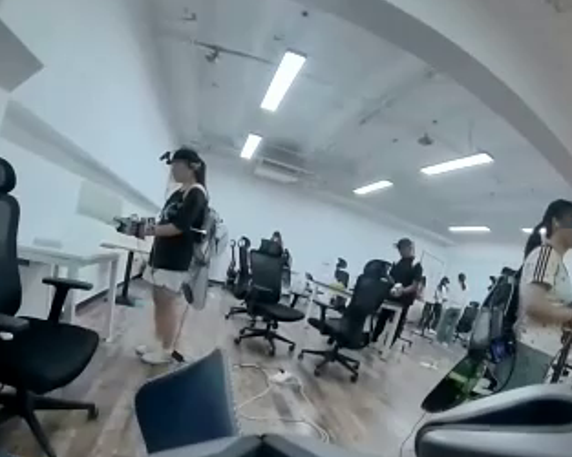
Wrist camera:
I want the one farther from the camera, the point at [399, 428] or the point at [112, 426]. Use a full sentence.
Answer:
Out of the point at [399, 428] and the point at [112, 426], the one further from the camera is the point at [399, 428].
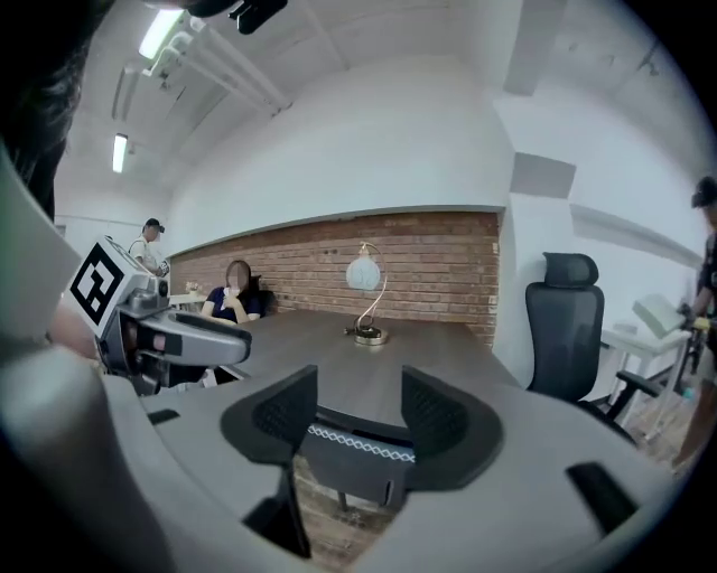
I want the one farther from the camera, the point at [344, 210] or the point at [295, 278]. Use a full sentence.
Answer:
Out of the point at [344, 210] and the point at [295, 278], the one further from the camera is the point at [295, 278].
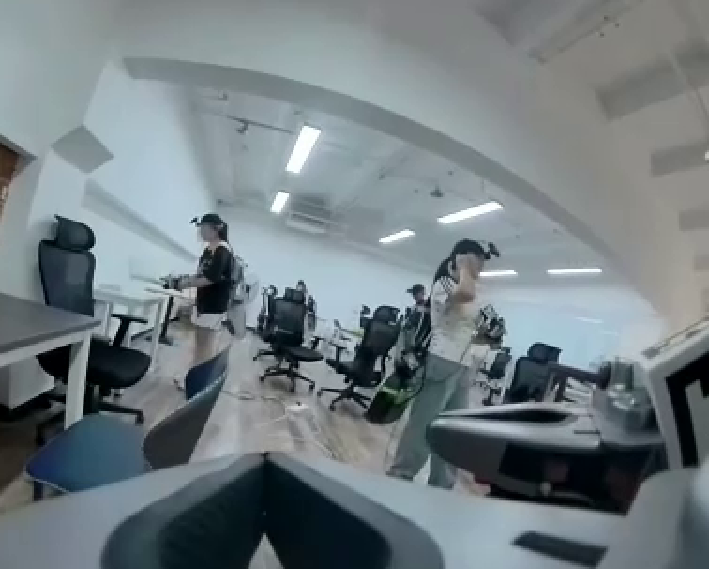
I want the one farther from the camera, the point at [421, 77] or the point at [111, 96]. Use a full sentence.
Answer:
Out of the point at [421, 77] and the point at [111, 96], the one further from the camera is the point at [421, 77].
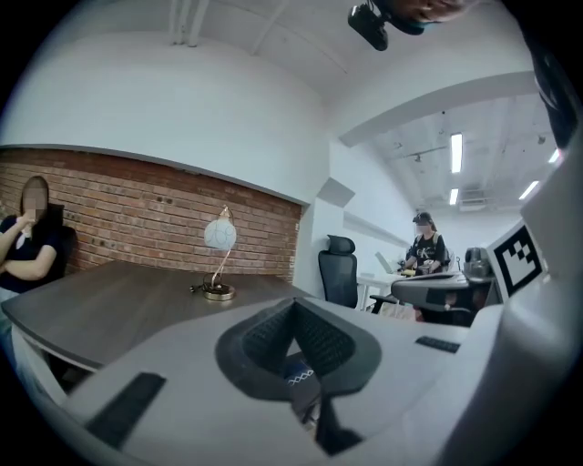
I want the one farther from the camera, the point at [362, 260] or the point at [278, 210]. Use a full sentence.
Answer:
Out of the point at [362, 260] and the point at [278, 210], the one further from the camera is the point at [362, 260].
